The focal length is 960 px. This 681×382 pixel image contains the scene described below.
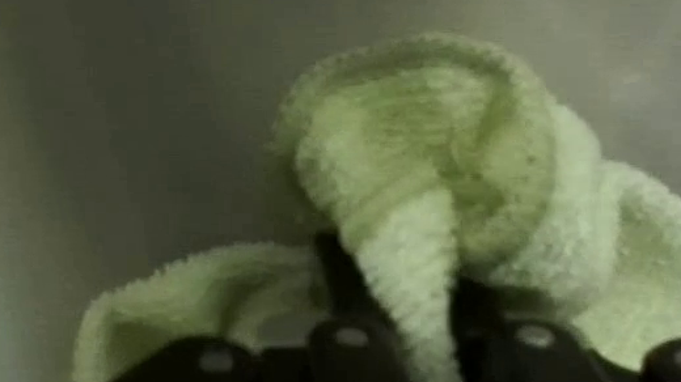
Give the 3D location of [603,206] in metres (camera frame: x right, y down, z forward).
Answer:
(0.039, 0.002, 0.151)

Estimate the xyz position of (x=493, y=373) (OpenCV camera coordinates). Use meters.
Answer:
(0.019, 0.023, 0.128)

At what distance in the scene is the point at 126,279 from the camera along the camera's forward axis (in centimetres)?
17.3

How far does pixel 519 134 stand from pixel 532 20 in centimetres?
2.2

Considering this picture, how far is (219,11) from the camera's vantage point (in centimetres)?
15.4

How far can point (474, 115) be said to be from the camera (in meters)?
0.15

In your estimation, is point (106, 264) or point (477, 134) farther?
point (106, 264)

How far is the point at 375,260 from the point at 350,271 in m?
0.01

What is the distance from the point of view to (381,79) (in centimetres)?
14.9

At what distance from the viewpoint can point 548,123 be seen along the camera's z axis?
144 millimetres

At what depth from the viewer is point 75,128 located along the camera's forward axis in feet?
0.53

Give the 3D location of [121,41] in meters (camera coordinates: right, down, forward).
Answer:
(-0.037, -0.025, 0.156)

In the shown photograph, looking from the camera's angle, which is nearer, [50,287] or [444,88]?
[444,88]

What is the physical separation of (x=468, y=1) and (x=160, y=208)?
6.3 centimetres

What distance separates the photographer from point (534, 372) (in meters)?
0.12

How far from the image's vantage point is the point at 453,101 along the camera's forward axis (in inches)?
5.82

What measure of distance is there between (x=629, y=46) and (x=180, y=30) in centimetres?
7.1

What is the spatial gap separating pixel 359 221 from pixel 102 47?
5.2cm

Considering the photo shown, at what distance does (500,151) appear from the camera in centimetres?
14.4

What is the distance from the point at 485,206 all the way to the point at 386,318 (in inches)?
0.87
